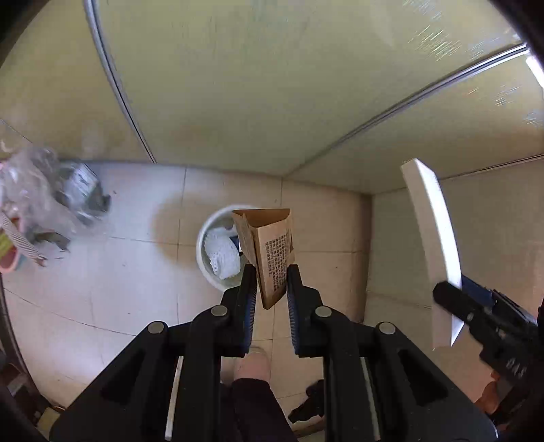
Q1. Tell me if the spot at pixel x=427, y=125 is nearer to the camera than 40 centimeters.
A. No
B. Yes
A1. B.

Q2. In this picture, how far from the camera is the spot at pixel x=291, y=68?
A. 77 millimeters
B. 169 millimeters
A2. B.

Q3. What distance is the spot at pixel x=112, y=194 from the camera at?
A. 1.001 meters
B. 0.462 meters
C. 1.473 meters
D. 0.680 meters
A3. B.

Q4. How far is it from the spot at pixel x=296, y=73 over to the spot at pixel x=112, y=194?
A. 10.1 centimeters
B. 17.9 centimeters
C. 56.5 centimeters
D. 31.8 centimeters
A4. C.

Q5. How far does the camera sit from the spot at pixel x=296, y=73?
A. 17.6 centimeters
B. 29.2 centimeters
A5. A.

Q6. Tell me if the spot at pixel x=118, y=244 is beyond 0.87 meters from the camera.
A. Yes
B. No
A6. B.

